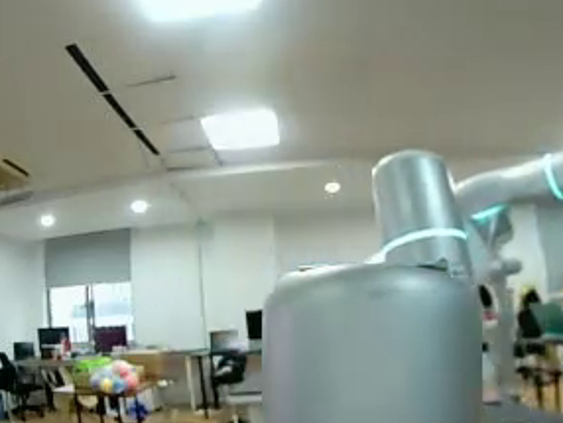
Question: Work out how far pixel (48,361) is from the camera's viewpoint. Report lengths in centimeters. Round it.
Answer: ~470 cm

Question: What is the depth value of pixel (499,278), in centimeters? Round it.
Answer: ~201 cm

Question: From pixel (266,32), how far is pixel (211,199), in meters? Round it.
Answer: ~2.91 m

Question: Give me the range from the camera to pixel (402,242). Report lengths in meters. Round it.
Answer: ~0.43 m

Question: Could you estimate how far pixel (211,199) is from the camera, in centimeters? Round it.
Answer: ~501 cm

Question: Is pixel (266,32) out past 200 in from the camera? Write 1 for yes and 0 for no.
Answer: 0

